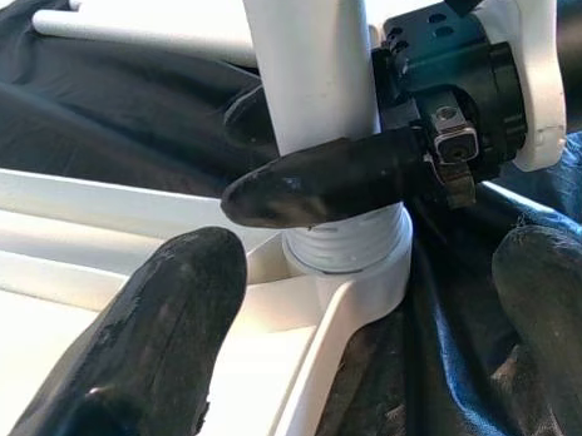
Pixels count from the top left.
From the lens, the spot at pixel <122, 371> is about 6 cm away.
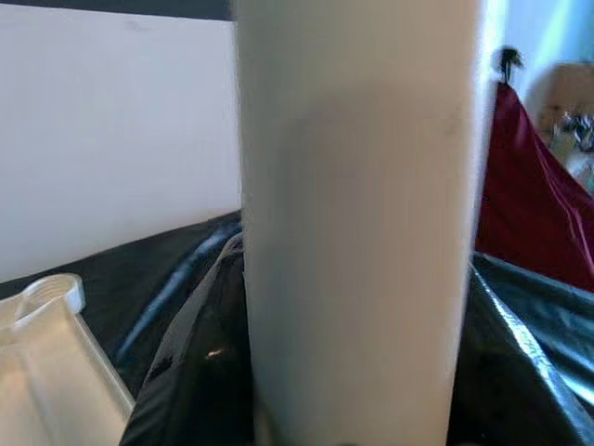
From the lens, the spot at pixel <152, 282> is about 50 cm away.
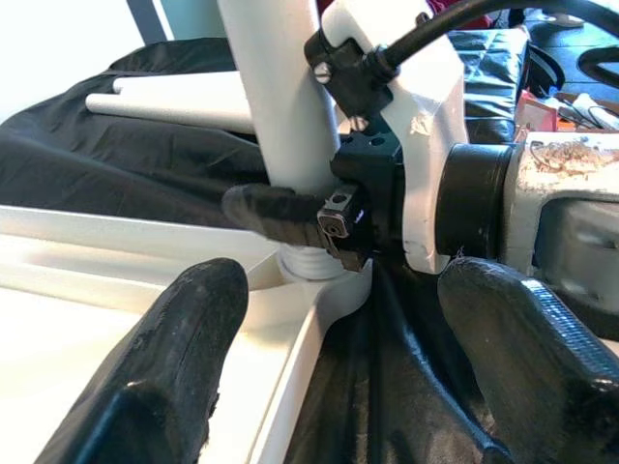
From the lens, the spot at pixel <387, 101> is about 13 cm away.
